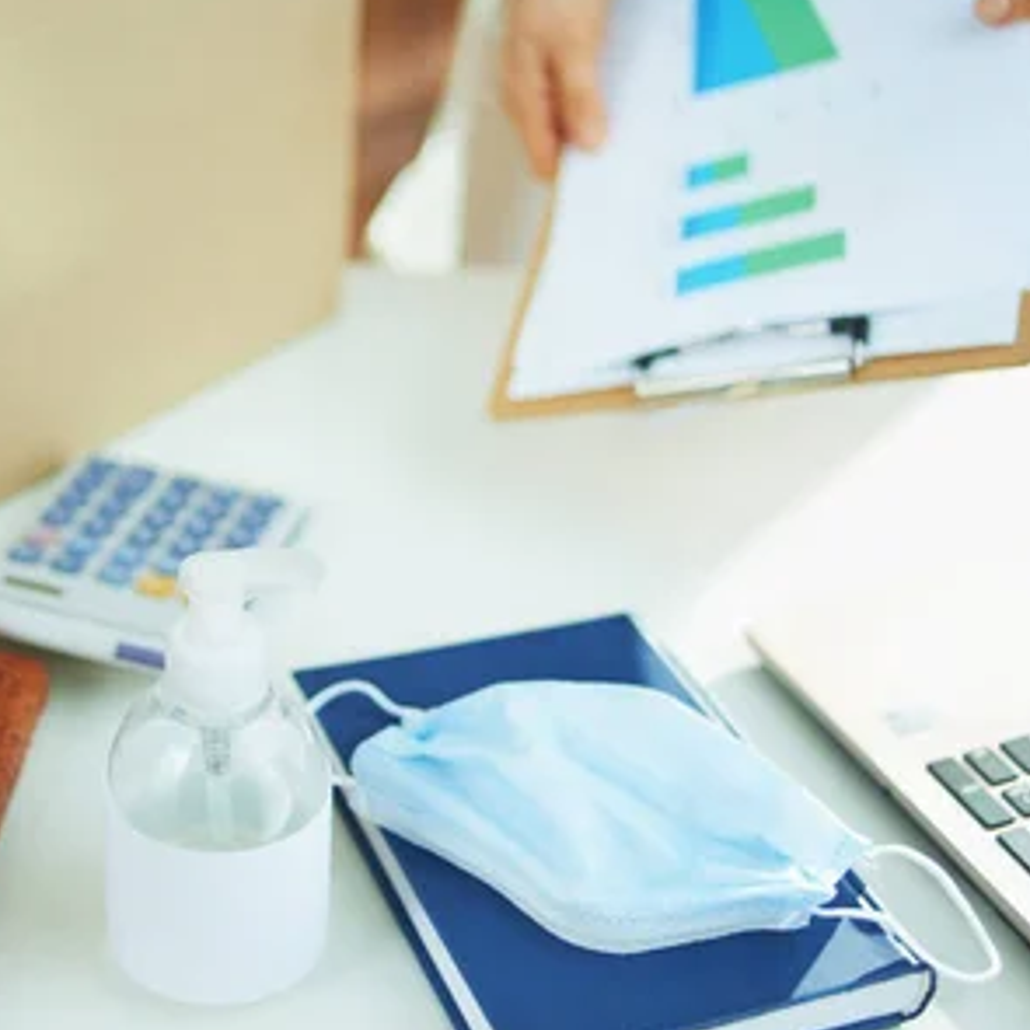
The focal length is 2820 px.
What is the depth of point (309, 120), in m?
1.246
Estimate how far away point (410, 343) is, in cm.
130.6
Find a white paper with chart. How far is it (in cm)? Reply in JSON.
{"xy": [804, 130], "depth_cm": 114.8}
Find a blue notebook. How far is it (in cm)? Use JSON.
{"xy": [584, 993], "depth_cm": 89.5}
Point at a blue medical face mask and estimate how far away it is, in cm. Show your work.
Location: (619, 815)
Edges: (312, 703), (989, 940)
Apparent span = √((989 - 312)² + (940 - 703)²) = 717 px
Actual span ≈ 23.9 cm
Depth = focal length × actual span / apparent span = 2820 × 23.9 / 717 = 94.0 cm
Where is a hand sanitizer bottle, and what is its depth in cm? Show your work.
Location: (221, 804)
Edges: (211, 1003), (232, 553)
Apparent span = √((232 - 211)² + (1003 - 553)²) = 450 px
Actual span ≈ 14.4 cm
Depth = focal length × actual span / apparent span = 2820 × 14.4 / 450 = 90.2 cm
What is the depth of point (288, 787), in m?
0.910
